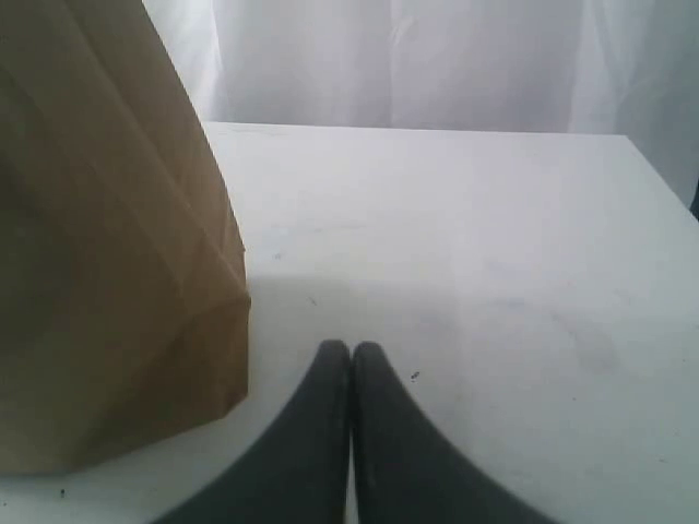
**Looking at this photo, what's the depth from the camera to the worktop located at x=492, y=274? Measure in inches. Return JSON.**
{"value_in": 17.8}

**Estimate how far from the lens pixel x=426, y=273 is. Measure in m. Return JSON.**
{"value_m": 0.453}

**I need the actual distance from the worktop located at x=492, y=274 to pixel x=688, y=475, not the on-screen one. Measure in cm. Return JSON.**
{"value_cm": 19.5}

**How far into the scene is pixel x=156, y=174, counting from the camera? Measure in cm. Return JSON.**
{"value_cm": 22.8}

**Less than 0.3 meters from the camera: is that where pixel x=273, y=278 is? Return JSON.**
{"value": false}

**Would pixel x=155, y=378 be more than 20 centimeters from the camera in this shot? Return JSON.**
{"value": true}

